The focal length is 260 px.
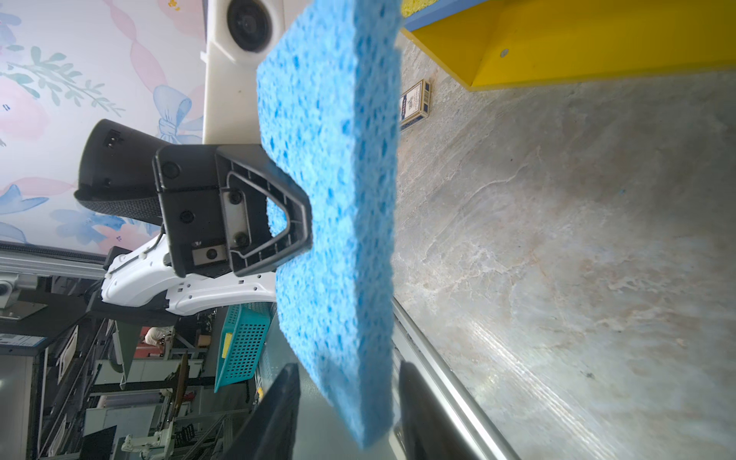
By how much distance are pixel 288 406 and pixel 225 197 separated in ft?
0.312

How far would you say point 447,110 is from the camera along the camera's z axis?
1.294 ft

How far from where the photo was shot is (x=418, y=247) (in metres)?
0.387

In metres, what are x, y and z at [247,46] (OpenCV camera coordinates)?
(-0.052, -0.089, 0.132)

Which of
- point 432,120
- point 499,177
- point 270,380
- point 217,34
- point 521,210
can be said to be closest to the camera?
point 217,34

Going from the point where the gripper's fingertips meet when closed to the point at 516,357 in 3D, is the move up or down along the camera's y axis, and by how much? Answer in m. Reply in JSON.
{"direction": "down", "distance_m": 0.067}

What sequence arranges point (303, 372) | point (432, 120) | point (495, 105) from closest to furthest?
point (495, 105), point (432, 120), point (303, 372)

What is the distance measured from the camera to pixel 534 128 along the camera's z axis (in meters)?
0.283

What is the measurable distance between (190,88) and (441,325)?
59.3cm

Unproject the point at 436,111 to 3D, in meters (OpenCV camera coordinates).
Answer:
(0.141, -0.178, 0.413)

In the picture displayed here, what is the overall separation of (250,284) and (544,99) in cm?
44.0

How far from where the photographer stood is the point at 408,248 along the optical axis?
1.322 ft

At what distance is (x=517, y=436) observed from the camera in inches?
9.45

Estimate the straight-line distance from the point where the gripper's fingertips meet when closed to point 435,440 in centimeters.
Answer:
4.1

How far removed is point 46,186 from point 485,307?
2.534 feet

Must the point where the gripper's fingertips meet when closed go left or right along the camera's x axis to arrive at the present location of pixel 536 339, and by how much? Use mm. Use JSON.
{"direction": "right", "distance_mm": 179}

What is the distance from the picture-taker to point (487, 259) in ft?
0.973

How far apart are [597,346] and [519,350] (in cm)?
6.0

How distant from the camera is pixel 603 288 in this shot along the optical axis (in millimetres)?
213

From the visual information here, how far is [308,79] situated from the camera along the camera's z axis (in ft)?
0.235

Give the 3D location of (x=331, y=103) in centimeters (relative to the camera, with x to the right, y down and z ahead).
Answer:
(-0.4, -3.0, 6.6)

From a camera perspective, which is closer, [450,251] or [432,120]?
[450,251]

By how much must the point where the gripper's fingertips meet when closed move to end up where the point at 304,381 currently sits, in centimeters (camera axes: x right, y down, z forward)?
(-9.6, 26.4, 47.7)

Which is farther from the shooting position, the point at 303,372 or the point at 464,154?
the point at 303,372

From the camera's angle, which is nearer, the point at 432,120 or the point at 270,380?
the point at 432,120

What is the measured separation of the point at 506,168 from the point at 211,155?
308 mm

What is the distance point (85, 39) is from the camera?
418 mm
